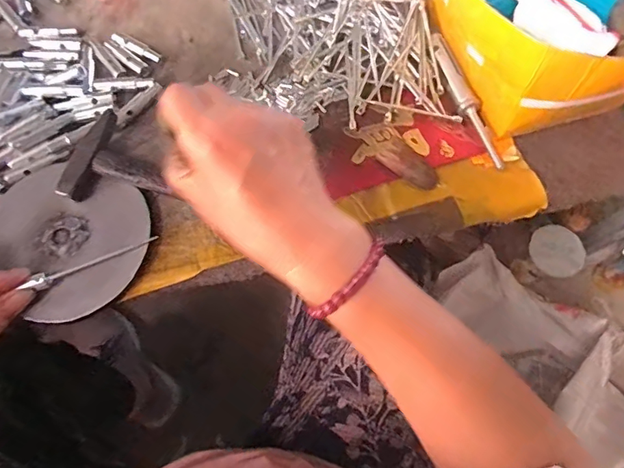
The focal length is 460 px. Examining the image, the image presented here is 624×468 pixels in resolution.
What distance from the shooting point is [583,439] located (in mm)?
634

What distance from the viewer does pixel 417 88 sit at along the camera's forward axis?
15.57 inches

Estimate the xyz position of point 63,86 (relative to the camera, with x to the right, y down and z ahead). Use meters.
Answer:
(-0.213, -0.127, 0.402)

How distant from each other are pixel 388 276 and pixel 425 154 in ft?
0.481

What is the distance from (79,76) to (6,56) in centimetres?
6.8

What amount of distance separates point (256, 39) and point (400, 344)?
11.94 inches

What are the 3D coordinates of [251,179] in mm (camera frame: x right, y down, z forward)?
(-34, -31, 261)

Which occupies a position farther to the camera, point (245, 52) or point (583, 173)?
point (245, 52)

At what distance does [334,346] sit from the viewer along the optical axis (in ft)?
1.544

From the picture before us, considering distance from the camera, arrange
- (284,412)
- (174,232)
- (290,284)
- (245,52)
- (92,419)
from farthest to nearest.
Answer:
(92,419), (284,412), (245,52), (174,232), (290,284)

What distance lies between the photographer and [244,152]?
10.23 inches

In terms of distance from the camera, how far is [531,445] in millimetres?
275

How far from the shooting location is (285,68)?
16.20 inches

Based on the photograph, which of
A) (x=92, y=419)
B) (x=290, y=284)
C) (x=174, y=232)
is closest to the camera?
(x=290, y=284)

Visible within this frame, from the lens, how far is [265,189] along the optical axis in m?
0.263

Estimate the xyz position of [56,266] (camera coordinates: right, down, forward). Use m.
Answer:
(-0.191, 0.024, 0.351)

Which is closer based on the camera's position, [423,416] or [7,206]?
[423,416]

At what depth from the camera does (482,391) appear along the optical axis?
28.3cm

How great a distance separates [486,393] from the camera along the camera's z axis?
0.928 feet

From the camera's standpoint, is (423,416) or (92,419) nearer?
(423,416)

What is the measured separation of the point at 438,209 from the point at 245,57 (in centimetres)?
22.0

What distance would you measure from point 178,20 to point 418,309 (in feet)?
1.146

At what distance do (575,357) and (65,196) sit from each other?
76.5 cm
